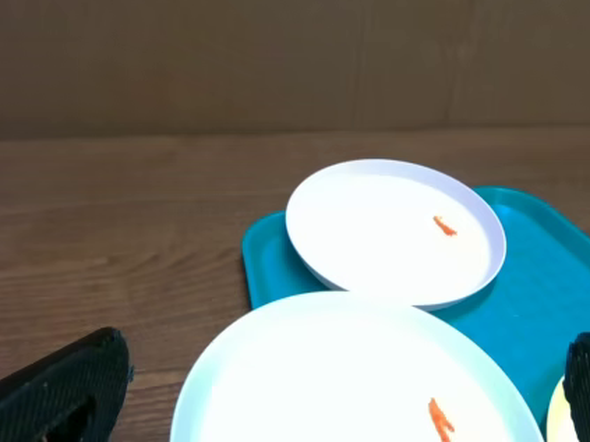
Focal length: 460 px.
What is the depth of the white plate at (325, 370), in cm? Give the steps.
Physical size ≈ 17.3 cm
Opposite edges: (194, 366), (498, 366)
Size in the image = 498 − 194 = 304 px
Depth = focal length × physical size / size in the image = 460 × 17.3 / 304 = 26.2 cm
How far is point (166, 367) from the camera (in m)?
0.282
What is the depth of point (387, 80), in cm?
61.2
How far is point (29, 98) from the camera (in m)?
0.533
